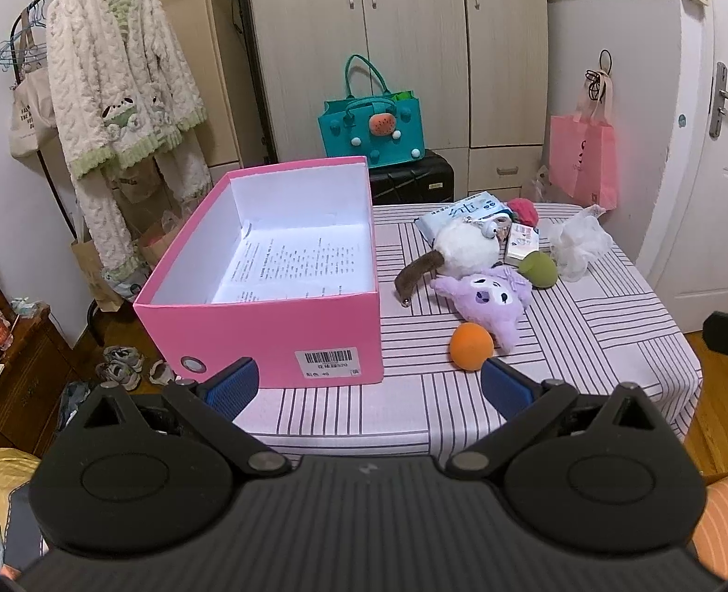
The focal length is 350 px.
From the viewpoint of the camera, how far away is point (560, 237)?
36.5cm

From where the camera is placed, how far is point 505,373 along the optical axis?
0.117m

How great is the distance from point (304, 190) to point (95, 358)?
1.361 meters

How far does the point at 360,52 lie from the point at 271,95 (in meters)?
0.319

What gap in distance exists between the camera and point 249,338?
10.07 inches

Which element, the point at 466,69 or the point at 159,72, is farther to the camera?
the point at 466,69

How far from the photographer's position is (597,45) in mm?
677

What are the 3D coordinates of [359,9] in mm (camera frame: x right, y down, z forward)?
(-15, -885, 808)

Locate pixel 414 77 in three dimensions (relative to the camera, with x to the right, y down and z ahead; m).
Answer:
(0.167, -0.721, 0.978)

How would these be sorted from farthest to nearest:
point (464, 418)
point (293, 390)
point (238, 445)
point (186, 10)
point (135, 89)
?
point (186, 10)
point (135, 89)
point (293, 390)
point (464, 418)
point (238, 445)

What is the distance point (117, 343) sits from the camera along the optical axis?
1246 millimetres

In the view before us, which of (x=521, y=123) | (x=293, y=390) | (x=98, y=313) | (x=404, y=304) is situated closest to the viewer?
(x=293, y=390)

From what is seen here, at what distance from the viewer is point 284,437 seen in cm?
26.6

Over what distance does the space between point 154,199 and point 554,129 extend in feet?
5.051

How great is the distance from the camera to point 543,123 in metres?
1.112

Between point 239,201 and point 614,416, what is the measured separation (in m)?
0.505

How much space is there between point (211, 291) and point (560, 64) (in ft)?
4.395

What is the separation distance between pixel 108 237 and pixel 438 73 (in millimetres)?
1148

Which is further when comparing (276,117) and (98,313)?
(98,313)

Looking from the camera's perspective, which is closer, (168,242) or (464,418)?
(464,418)

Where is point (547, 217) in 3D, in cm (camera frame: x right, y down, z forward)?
(29.7, -12.5, 49.7)

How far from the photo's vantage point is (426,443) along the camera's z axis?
0.859ft

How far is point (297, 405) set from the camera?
11.46 inches
